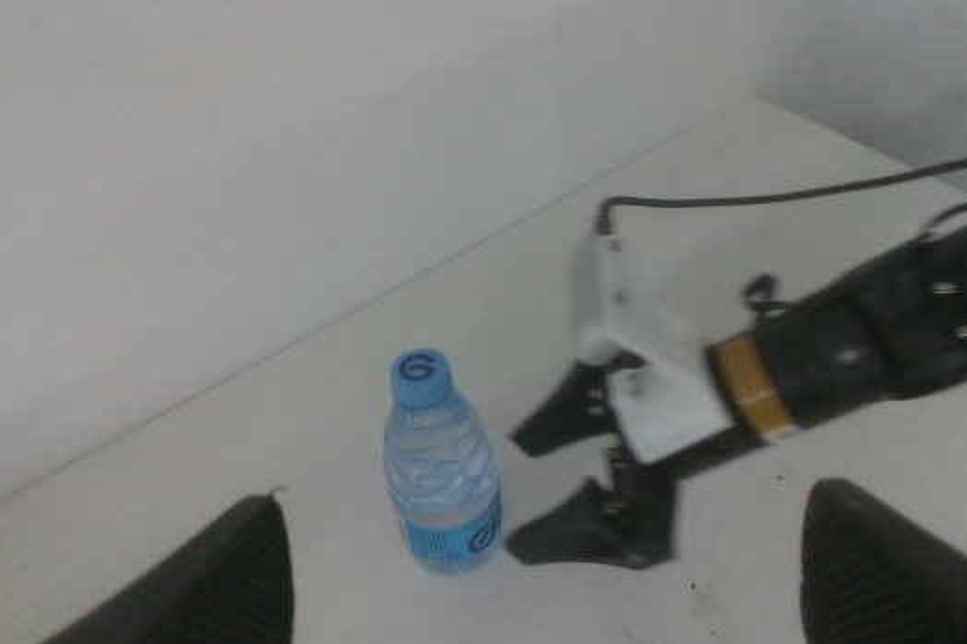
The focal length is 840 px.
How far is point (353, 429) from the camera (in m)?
0.630
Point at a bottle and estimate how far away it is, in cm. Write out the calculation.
Position in the image: (440, 470)
Endpoints: (384, 471), (493, 449)
Size in pixels = √((493 − 384)² + (471 − 449)²) = 111 px
True size ≈ 6.4 cm
Depth = focal length × true size / size in pixels = 840 × 6.4 / 111 = 48.4 cm
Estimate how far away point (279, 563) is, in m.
0.112
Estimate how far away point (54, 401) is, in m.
0.592
